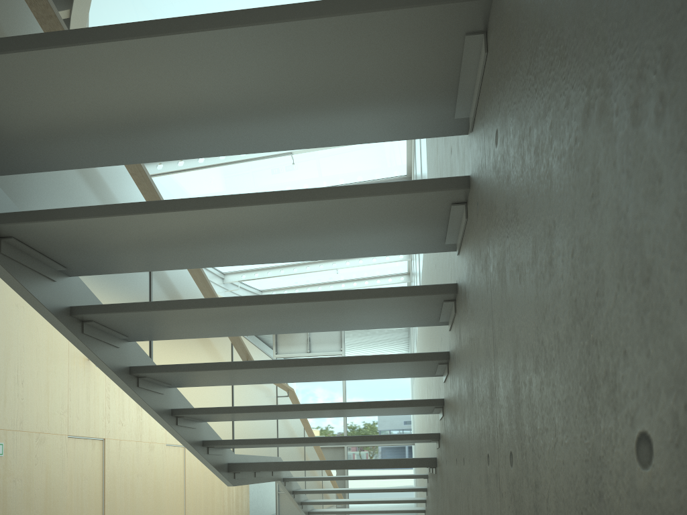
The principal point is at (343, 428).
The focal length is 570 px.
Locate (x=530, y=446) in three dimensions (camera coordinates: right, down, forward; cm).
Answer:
(31, 3, 94)

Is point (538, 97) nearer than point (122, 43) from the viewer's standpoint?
Yes

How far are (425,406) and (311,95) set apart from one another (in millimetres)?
1834

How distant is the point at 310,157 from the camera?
8336mm

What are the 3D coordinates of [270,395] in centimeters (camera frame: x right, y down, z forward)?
(-73, -32, 563)

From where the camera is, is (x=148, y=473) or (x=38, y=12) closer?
(x=38, y=12)

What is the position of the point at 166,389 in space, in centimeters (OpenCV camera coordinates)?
(-98, -21, 315)

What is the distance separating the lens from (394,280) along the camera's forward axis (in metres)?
14.4

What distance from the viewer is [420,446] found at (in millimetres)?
8992

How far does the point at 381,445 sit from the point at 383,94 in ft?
47.5

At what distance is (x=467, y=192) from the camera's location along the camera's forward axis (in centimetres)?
165

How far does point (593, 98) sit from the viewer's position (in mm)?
585

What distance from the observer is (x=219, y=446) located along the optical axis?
3686 millimetres

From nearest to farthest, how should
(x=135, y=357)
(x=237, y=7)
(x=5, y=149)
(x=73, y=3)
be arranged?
(x=5, y=149) < (x=135, y=357) < (x=73, y=3) < (x=237, y=7)

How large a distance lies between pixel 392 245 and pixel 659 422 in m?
1.70

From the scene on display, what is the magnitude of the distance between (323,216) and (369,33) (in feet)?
1.94

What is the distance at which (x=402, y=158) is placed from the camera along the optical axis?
8.64 metres

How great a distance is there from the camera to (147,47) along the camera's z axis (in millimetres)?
1264

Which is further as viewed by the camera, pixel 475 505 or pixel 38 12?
pixel 38 12

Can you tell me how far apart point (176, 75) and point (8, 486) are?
20.7ft

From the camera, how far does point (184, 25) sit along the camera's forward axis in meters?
1.22

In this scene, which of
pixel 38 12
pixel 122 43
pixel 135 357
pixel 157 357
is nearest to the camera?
pixel 122 43

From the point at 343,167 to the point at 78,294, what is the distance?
24.1 feet
